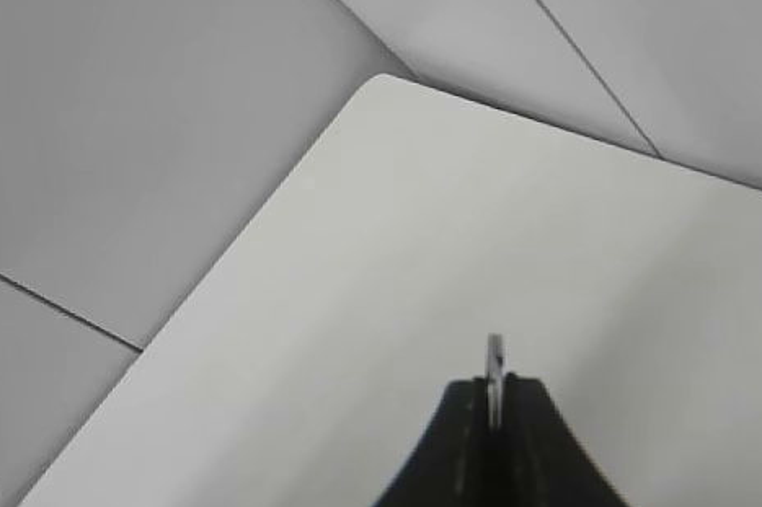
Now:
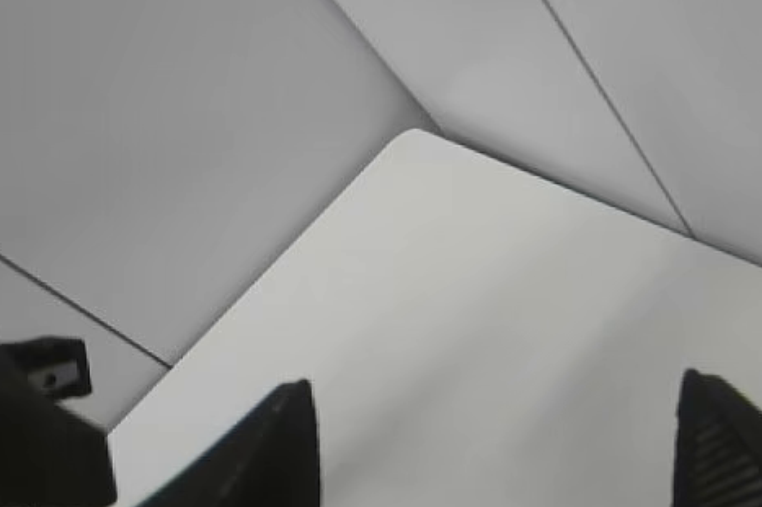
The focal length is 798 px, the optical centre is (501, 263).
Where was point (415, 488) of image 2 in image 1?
[368, 469]
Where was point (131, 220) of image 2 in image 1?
[81, 198]
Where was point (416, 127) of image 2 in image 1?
[383, 72]
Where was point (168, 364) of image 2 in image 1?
[139, 348]
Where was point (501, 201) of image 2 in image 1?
[465, 143]
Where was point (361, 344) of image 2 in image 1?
[322, 313]
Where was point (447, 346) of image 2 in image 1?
[406, 308]
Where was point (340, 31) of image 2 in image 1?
out of view
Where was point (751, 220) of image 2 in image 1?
[720, 128]
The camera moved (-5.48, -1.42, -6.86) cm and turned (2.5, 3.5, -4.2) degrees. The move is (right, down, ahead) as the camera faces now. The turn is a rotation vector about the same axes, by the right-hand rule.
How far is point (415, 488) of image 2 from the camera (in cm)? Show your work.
Same point in image 1: (368, 469)
Lens distortion: small
With the camera's turn undone = (368, 469) rotated by (-2.5, -3.5, 4.2) degrees = (299, 497)
Shift in x = 299 - 415 = -116 px
Pixels from centre = 299 - 501 = -202 px
Depth = (focal length * move right - pixels from centre * move ahead) / shift = (798 * (-5.48) - (-202) * (-6.86)) / (-116) = (-4373.04 - 1385.72) / (-116) = -5758.76 / (-116) = 49.6 cm
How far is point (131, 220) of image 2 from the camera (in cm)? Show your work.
Same point in image 1: (81, 198)
Lens distortion: small
With the camera's turn undone = (81, 198) rotated by (-2.5, -3.5, 4.2) degrees = (23, 198)
Shift in x = 23 - 131 = -108 px
Pixels from centre = 23 - 501 = -478 px
Depth = (focal length * move right - pixels from centre * move ahead) / shift = (798 * (-5.48) - (-478) * (-6.86)) / (-108) = (-4373.04 - 3279.08) / (-108) = -7652.12 / (-108) = 70.9 cm
